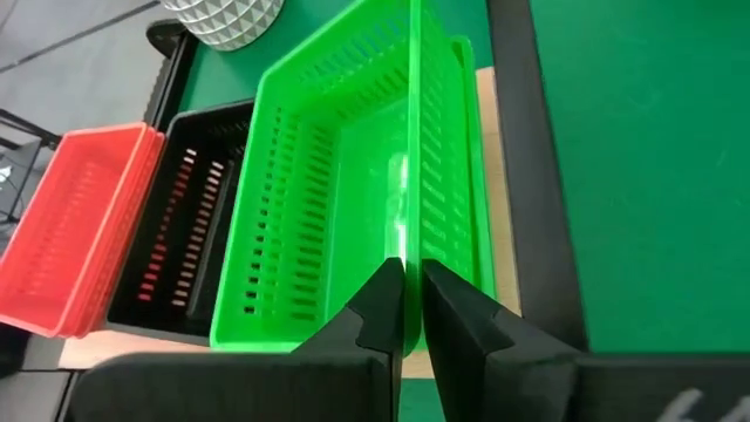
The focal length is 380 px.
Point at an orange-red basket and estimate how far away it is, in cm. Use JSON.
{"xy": [61, 263], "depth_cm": 31.5}
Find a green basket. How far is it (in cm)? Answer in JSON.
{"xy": [360, 192], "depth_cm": 21.2}
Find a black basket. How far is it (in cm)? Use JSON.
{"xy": [165, 292], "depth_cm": 27.0}
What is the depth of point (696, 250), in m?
0.21
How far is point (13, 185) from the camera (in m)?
2.11
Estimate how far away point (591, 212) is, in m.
0.24
